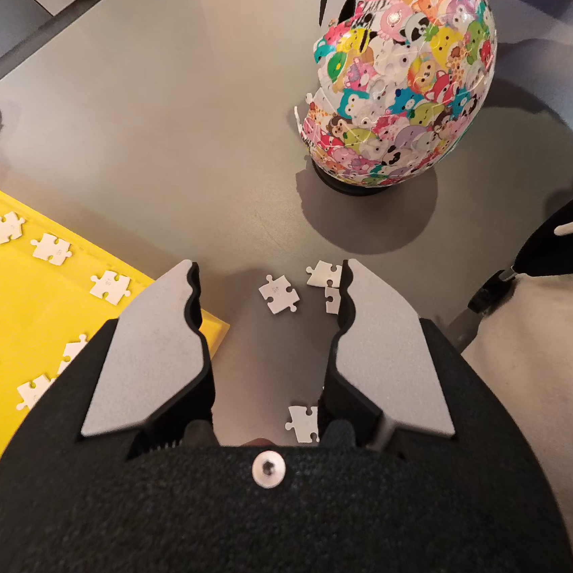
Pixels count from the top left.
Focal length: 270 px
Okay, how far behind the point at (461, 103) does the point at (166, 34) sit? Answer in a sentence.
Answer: The depth of the point at (166, 34) exceeds that of the point at (461, 103) by 5.3 inches.
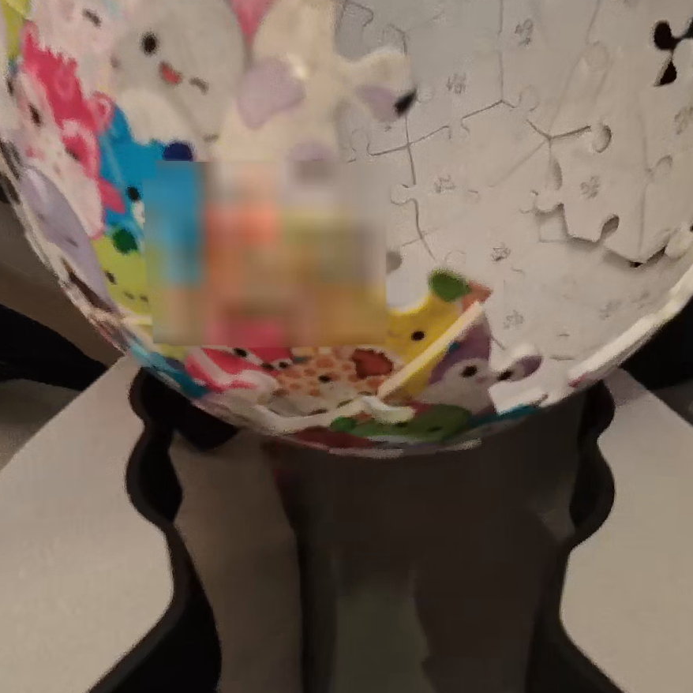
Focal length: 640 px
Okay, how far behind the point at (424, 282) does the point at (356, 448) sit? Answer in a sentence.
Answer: The depth of the point at (356, 448) exceeds that of the point at (424, 282) by 0.9 inches.
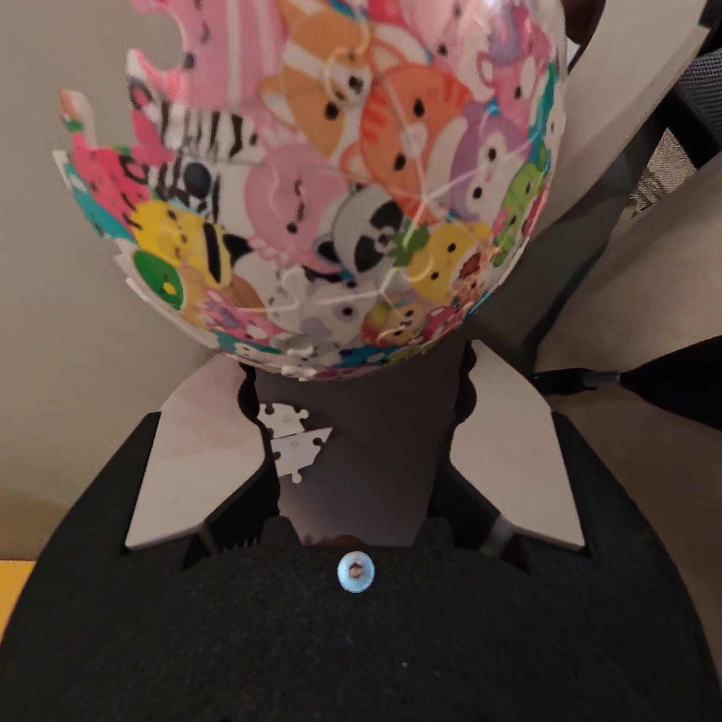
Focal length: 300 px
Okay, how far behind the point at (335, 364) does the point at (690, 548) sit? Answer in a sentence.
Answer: The depth of the point at (690, 548) exceeds that of the point at (335, 364) by 1.9 inches.
